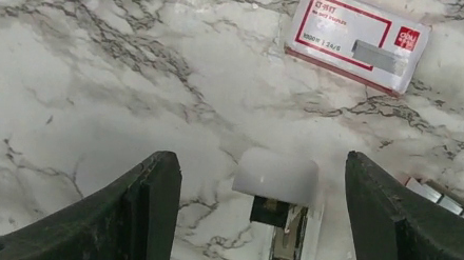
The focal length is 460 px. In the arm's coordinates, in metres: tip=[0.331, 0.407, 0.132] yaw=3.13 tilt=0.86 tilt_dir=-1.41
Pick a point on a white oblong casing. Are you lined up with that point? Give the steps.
White oblong casing: pixel (275, 175)
Where the gripper would land if lowered vertically: (260, 161)
Gap right in the image ~ 0.005 m
Gap up in the image ~ -0.004 m
Image right, in the arm's axes = (cos(yaw), sin(yaw)) = (cos(3.13), sin(3.13)) = (-1.000, 0.012)
Image up, in the arm's axes = (-sin(yaw), cos(yaw)) = (-0.012, -1.000)
Move = gap right * image right + gap up * image up = 0.005 * (-1.000, 0.012) + (-0.004) * (-0.012, -1.000) = (-0.005, 0.004) m
Goal = tip + move = (0.331, 0.407) + (-0.005, 0.004) = (0.326, 0.411) m
Length of the move = sqrt((-0.005)**2 + 0.004**2) = 0.006 m
Lined up (within 0.02 m)? 0.006 < 0.02, so yes
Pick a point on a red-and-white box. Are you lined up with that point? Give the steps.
Red-and-white box: pixel (350, 37)
Where the gripper would land if lowered vertically: (260, 161)
Gap right in the image ~ 0.024 m
Gap up in the image ~ 0.050 m
Image right, in the arm's axes = (cos(yaw), sin(yaw)) = (cos(3.13), sin(3.13)) = (-1.000, 0.012)
Image up, in the arm's axes = (-sin(yaw), cos(yaw)) = (-0.012, -1.000)
Move = gap right * image right + gap up * image up = 0.024 * (-1.000, 0.012) + 0.050 * (-0.012, -1.000) = (-0.025, -0.050) m
Goal = tip + move = (0.331, 0.407) + (-0.025, -0.050) = (0.306, 0.357) m
Length of the move = sqrt((-0.025)**2 + (-0.050)**2) = 0.056 m
Lined up (within 0.02 m)? 0.056 >= 0.02, so no
